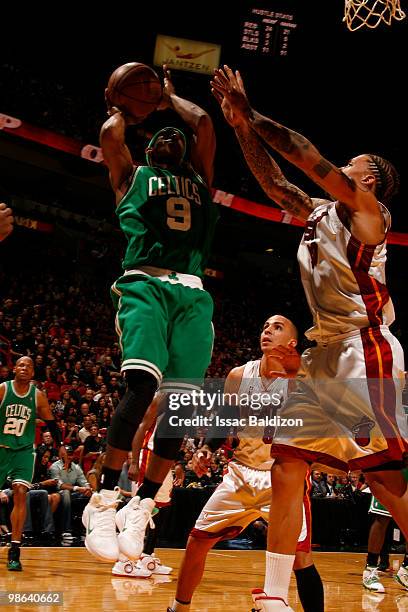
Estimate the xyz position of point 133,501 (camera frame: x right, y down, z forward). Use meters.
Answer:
(-0.35, 0.98, 3.93)

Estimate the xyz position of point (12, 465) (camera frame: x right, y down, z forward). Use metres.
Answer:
(-1.91, 1.59, 7.86)

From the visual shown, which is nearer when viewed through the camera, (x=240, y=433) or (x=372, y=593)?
(x=240, y=433)

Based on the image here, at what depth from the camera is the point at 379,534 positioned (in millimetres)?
7781

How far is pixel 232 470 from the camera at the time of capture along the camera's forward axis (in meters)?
4.91

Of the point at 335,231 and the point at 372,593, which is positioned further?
the point at 372,593

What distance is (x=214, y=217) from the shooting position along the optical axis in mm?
4469

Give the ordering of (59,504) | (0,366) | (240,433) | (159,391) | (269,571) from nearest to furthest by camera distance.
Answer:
(269,571), (159,391), (240,433), (59,504), (0,366)

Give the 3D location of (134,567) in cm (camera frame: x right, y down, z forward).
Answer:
(-64, 239, 719)

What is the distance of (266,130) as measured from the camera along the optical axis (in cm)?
373

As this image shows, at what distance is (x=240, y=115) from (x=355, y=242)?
0.87 metres

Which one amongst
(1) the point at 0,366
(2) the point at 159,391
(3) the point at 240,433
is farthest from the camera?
(1) the point at 0,366

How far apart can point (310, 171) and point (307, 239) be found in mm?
423

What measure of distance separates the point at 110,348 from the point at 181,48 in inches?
358

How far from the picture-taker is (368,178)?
3820 millimetres

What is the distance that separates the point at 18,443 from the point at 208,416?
1.98m

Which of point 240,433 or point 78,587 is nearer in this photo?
point 240,433

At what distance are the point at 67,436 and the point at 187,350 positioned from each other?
7.76m

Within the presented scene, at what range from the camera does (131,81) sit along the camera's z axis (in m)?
4.20

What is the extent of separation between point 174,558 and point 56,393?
4.49 m

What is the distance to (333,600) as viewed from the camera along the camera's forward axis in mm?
6578

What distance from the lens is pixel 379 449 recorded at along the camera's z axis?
3393 mm

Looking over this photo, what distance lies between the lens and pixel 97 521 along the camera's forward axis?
3.64m
